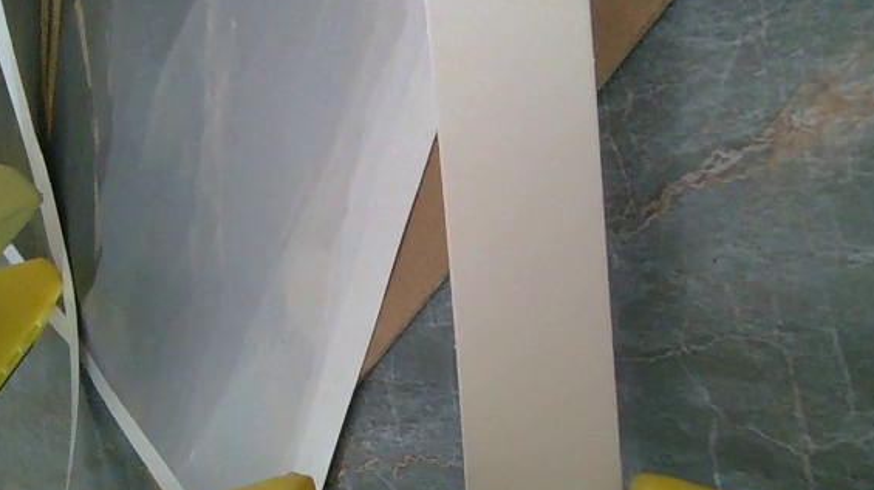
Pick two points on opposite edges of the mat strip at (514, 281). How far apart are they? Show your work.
Physical size ≈ 2.3 cm
Edge pixels: (452, 286), (606, 275)
Apparent size = sqrt((606 - 452)^2 + (286 - 275)^2) = 154 px
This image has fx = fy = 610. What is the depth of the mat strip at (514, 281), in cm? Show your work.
Distance = focal length * physical size / apparent size = 610 * 2.3 / 154 = 9.1 cm
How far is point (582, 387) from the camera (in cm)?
9.2
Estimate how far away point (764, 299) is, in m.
0.096
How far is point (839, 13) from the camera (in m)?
0.086
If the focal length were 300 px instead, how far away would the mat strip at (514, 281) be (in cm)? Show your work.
Distance = focal length * physical size / apparent size = 300 * 2.3 / 154 = 4.5 cm
